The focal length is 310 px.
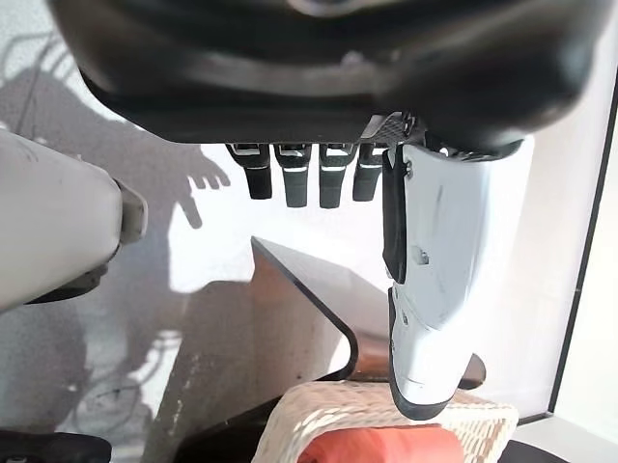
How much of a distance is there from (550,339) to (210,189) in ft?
4.76

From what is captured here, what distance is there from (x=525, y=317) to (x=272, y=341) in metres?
1.01

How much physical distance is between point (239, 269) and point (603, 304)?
1.42m

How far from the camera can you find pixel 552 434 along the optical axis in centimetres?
113.1

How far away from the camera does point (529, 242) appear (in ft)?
3.73

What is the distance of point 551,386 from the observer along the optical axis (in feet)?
4.33

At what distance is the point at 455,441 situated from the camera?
37.0 cm

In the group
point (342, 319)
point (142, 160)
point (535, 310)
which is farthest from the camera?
point (535, 310)

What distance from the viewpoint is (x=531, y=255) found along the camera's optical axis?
1.15 meters

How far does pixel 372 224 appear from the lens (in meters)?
0.78

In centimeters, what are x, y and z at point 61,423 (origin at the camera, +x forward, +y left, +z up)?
(51.3, 42.3, -32.5)

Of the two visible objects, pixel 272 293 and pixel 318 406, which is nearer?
pixel 318 406

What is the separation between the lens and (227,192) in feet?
1.93

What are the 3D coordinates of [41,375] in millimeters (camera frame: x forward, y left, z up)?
(492, 437, -234)

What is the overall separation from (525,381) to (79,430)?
4.647 feet

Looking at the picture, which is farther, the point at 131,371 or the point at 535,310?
the point at 535,310

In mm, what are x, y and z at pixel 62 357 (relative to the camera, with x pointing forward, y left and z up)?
(502, 410, -209)

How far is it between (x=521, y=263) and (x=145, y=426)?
3.976 ft

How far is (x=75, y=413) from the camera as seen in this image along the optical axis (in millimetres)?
521

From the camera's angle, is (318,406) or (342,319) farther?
(342,319)

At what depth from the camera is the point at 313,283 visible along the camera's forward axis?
461mm

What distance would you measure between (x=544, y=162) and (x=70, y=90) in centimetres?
137.4

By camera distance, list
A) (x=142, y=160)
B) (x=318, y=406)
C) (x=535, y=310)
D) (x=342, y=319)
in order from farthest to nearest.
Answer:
1. (x=535, y=310)
2. (x=142, y=160)
3. (x=342, y=319)
4. (x=318, y=406)
